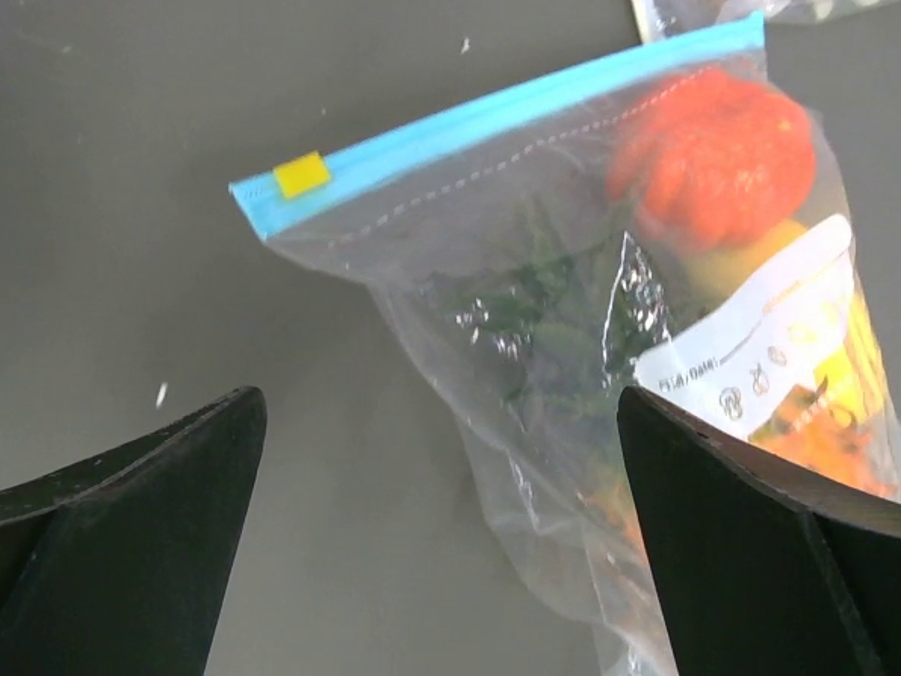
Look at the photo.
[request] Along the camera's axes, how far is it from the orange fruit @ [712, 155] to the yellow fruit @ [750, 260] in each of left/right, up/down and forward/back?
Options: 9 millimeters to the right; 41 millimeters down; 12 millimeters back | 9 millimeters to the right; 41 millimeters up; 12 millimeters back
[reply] 9 millimeters to the right; 41 millimeters down; 12 millimeters back
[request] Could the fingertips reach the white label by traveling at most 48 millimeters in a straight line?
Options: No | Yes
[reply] No
